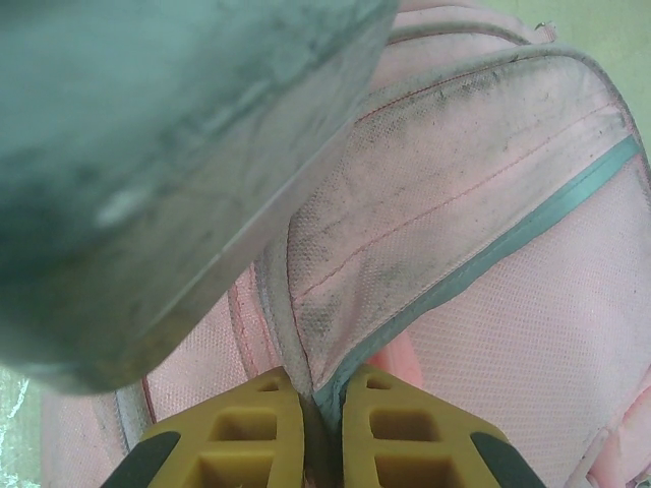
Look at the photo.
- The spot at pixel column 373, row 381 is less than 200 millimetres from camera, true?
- yes
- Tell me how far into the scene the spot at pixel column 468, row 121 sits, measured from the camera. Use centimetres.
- 15.0 centimetres
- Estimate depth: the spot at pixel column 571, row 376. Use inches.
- 6.5 inches
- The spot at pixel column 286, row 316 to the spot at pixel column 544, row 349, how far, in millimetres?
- 125 millimetres
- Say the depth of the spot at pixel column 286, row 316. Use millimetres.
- 89 millimetres
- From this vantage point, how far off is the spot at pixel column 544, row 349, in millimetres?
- 161 millimetres
